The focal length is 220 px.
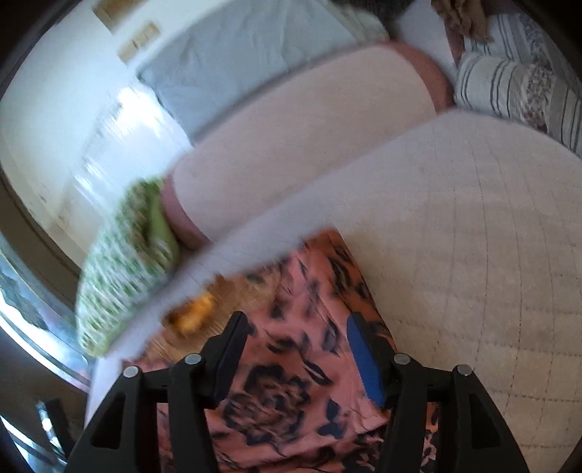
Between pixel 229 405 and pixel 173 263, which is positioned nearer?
pixel 229 405

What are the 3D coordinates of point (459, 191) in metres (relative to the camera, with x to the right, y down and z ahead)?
(0.188, -0.074, 0.196)

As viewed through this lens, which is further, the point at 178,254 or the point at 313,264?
the point at 178,254

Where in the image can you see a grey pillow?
(236, 62)

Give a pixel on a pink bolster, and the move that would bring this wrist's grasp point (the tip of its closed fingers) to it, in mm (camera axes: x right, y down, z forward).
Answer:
[302,153], offset (16, -243, 288)

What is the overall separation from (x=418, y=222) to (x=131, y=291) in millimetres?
575

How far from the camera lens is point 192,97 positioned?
17.57 inches

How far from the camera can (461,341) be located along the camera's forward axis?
0.385 feet

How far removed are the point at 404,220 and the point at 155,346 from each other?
41.7 centimetres

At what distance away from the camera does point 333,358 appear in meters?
0.14

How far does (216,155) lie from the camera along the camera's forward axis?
445 mm

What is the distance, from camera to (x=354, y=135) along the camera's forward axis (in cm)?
39.5

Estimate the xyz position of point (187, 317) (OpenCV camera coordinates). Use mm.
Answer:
(-165, 94, 310)

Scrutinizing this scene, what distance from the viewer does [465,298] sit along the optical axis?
133 mm

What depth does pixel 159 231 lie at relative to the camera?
49.2cm

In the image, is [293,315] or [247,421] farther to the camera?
[293,315]

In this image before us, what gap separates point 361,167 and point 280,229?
17.7 centimetres

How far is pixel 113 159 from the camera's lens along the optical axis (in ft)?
2.04

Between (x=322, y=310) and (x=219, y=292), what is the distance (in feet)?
0.62
